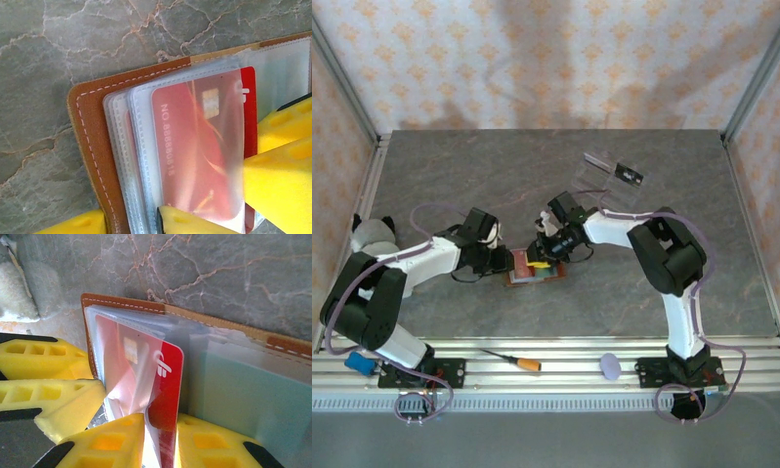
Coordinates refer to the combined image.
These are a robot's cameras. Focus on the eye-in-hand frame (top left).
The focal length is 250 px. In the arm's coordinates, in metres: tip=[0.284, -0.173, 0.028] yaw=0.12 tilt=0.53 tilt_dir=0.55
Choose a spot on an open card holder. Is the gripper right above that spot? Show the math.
Open card holder: at (88, 134)
Where the gripper would land: (136, 220)
Error right in the picture ≈ -0.014 m
Error up in the picture ≈ 0.034 m
Picture right, in the arm's axes = (cos(yaw), sin(yaw)) = (cos(0.12), sin(0.12)) = (0.993, 0.120)
Picture up, in the arm's axes = (-sin(yaw), cos(yaw)) = (-0.120, 0.993)
Move = error right × picture right + error up × picture up = -0.014 × (0.993, 0.120) + 0.034 × (-0.120, 0.993) = (-0.018, 0.032) m
Target = tip + move = (0.284, -0.173) + (-0.018, 0.032) = (0.266, -0.141) m
Distance to move = √((-0.018)² + 0.032²) = 0.037 m
Lined up (within 0.02 m)? 0.037 ≥ 0.02, so no
